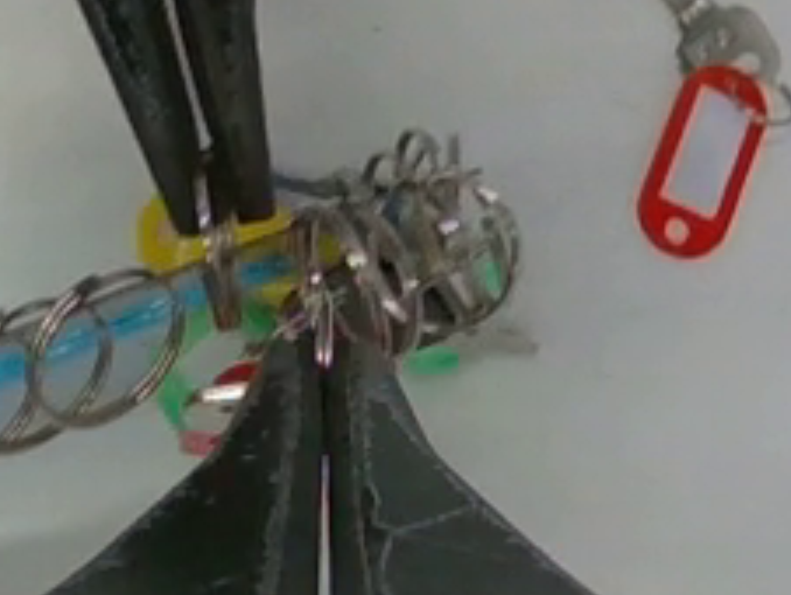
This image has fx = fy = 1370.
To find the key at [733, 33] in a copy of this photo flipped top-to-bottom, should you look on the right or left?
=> Right.
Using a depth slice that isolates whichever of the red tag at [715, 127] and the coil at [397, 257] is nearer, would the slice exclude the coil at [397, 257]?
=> No.
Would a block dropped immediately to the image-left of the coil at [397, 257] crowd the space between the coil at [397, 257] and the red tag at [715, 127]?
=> No.
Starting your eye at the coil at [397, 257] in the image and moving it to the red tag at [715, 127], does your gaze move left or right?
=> Right.
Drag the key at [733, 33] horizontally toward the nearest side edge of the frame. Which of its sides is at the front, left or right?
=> Right.
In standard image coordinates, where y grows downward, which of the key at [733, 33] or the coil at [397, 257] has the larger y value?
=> The coil.
